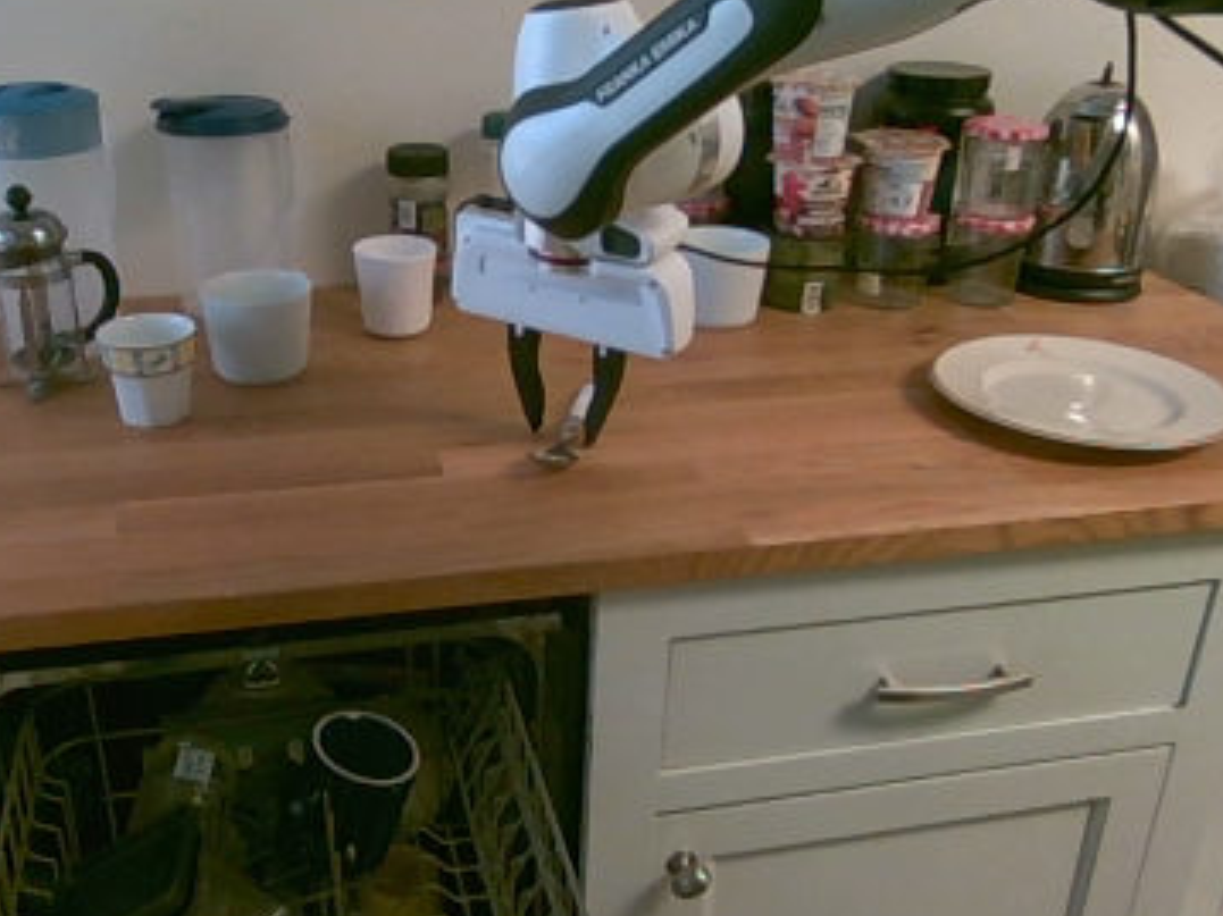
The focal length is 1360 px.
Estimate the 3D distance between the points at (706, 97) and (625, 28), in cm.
17.5
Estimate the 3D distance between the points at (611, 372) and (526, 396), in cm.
8.8
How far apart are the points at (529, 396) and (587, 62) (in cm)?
29.0
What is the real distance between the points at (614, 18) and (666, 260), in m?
0.177
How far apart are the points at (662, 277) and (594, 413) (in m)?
0.144
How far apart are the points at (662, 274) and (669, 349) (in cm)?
5.9
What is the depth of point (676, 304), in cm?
100.0
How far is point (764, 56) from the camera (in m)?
0.742
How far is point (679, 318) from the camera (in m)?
1.008
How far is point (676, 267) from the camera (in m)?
1.001
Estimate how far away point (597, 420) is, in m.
1.086
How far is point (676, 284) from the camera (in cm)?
99.7
